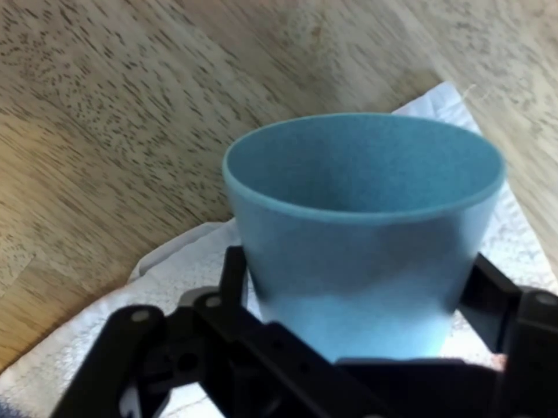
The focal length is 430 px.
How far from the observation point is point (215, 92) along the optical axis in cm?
17.6

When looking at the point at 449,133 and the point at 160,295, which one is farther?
the point at 160,295

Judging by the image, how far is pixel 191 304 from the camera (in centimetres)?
11.8

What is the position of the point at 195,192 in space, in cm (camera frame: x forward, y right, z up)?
(19.0, -3.8, 0.7)

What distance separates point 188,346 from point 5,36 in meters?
0.143

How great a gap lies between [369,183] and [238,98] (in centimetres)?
6.6

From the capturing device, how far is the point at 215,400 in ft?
0.373

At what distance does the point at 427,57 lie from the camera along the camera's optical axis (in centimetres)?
17.6

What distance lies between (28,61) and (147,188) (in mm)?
68

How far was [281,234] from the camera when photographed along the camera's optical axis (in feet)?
0.382

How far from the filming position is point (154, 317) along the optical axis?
0.110m

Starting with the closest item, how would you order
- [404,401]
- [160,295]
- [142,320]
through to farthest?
[404,401]
[142,320]
[160,295]

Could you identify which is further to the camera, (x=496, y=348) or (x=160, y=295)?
(x=160, y=295)

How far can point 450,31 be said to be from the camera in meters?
0.173

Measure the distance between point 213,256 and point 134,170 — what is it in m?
0.052

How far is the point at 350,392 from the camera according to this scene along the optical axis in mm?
76

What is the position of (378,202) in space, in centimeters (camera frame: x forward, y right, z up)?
(18.4, 4.2, 0.3)

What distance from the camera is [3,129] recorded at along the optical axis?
0.177 m

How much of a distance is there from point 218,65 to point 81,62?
0.054 metres

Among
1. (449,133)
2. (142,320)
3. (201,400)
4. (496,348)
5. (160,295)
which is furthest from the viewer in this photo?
(201,400)

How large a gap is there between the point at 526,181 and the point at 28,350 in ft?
0.831

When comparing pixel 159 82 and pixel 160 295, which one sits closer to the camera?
pixel 159 82

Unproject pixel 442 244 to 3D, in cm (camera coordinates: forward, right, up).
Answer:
(11.2, 4.2, -0.9)
